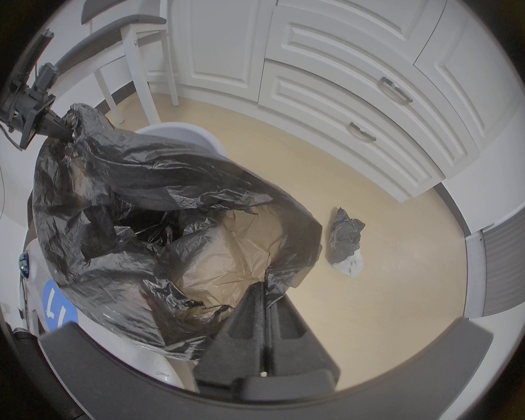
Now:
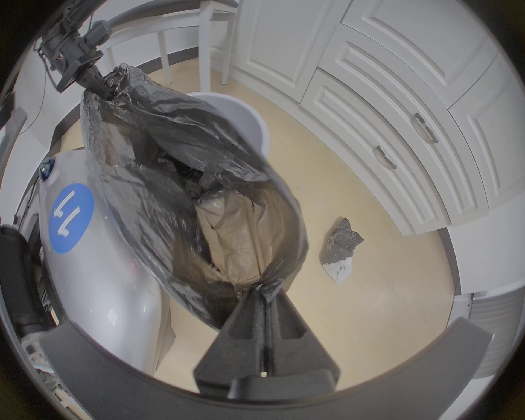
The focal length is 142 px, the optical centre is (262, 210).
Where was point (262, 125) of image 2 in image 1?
[217, 146]
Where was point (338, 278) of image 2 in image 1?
[352, 274]
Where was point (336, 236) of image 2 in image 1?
[337, 231]
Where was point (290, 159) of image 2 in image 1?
[264, 164]
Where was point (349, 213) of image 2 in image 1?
[341, 201]
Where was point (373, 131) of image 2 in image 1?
[342, 109]
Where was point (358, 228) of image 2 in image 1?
[355, 214]
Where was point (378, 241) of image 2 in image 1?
[378, 218]
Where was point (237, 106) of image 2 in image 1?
[184, 132]
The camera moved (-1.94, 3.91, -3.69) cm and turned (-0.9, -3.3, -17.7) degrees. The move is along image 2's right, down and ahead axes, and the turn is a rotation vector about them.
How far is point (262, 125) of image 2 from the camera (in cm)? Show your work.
In image 1: (217, 146)
Lens distortion: too large to triangulate
Estimated depth ≈ 19.7 cm
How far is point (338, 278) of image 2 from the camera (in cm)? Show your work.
In image 1: (352, 274)
Lens distortion: too large to triangulate
Estimated depth ≈ 33.9 cm
